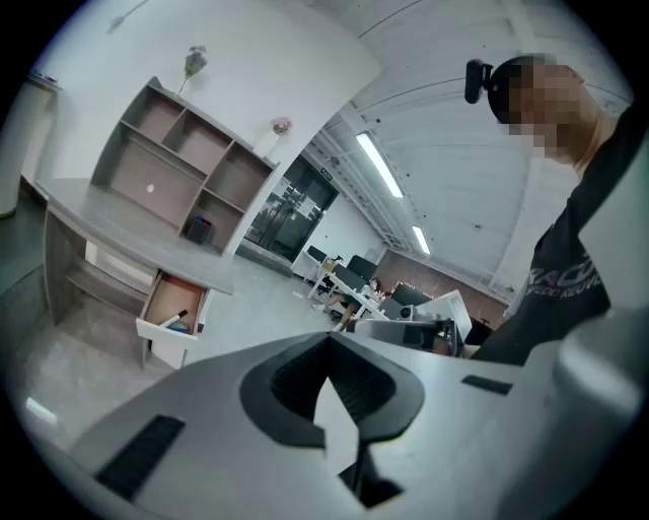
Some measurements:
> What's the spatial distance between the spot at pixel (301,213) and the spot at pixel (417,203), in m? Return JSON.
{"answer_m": 2.60}
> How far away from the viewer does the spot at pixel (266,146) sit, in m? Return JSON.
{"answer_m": 0.67}
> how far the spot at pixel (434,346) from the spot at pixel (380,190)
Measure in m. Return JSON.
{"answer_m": 3.40}
